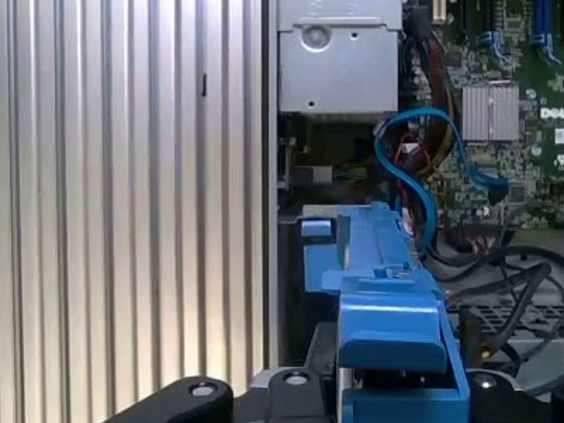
Say the depth of point (x=130, y=301). Reply in plain English.
=> From where the picture was taken, point (x=130, y=301) is about 18.5 in away.
Estimate depth: the blue carrier at (x=394, y=392). Reply in plain English.
=> In this image, the depth of the blue carrier at (x=394, y=392) is roughly 4.3 in.
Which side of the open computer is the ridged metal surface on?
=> The left side.
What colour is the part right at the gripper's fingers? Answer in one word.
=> Blue
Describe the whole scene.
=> A robot gripper at the bottom of the view is over the edge of an open computer, with a blue plastic part right by its fingers. The computer has a green circuit board, a metal box and blue and black cables inside. To the left of it is a ridged, silvery metal surface.
